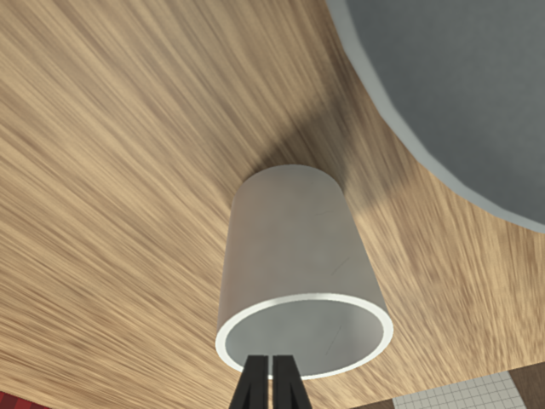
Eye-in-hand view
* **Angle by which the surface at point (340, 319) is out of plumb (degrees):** 3
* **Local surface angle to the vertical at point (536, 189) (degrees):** 17
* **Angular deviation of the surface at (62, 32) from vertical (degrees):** 90
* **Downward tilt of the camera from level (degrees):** 47
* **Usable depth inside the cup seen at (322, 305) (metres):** 0.06
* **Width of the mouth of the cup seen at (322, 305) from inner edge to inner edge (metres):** 0.06
